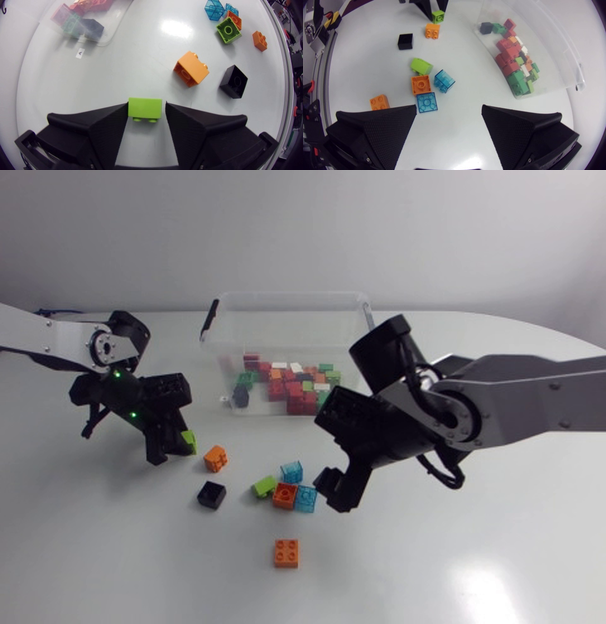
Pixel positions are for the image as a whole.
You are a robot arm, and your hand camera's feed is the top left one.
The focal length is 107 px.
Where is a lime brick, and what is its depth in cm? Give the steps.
Location: (144, 107)
Opposite edges: (127, 109), (161, 110)
Span in pixels = sqrt((161 - 127)^2 + (110 - 109)^2) = 34 px
Physical span ≈ 3.0 cm
Depth = focal length * physical span / span in pixels = 107 * 3.0 / 34 = 9.4 cm
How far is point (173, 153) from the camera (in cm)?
11.0
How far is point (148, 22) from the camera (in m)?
0.152
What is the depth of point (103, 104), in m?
0.132
